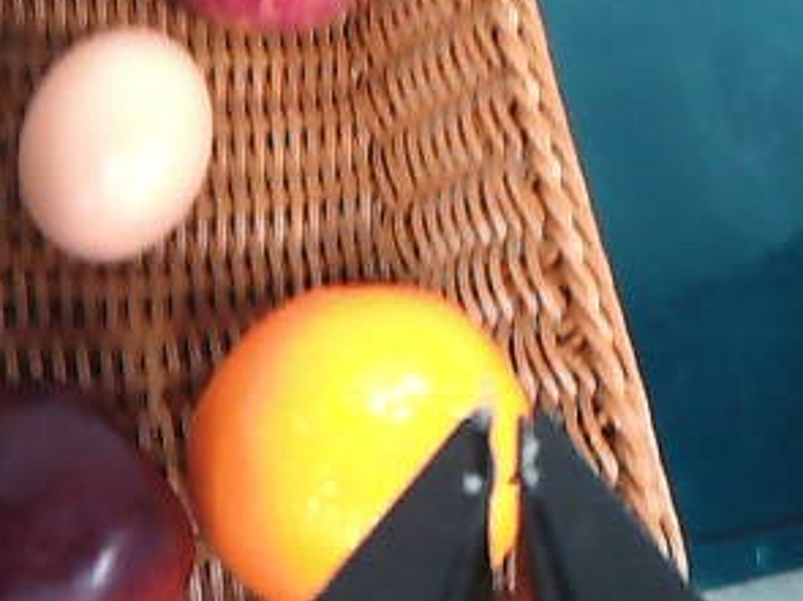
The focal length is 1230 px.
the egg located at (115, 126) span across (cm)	4.3
